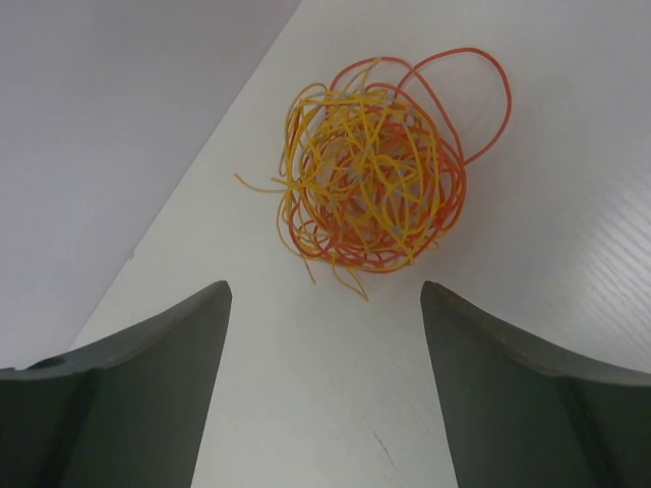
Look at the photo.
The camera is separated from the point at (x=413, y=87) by 25.2 centimeters.
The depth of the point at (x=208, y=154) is 34.1 centimeters.
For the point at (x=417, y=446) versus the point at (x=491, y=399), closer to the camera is the point at (x=491, y=399).
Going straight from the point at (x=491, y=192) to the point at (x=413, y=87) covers 8.3 centimeters.
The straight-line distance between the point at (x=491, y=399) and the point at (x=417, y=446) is 20.2 centimeters.
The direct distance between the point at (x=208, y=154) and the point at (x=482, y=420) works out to 31.0 centimeters.
